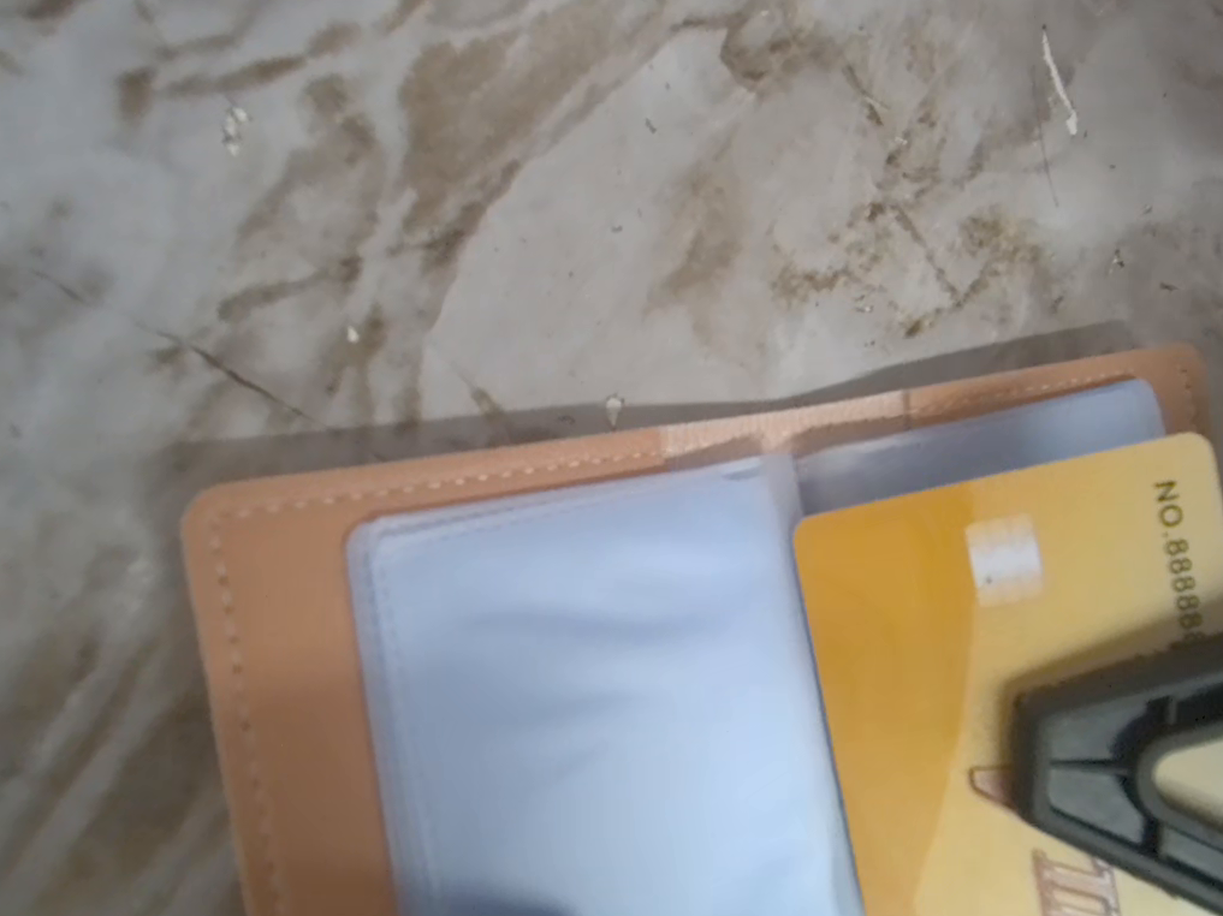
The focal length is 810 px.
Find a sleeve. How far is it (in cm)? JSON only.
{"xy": [592, 697], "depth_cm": 9.8}
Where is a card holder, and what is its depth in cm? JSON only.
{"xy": [267, 799], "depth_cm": 8.9}
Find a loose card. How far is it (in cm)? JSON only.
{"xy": [916, 697], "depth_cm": 10.8}
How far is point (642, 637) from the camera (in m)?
0.10
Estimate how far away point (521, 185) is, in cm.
11.5
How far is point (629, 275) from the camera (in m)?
0.12
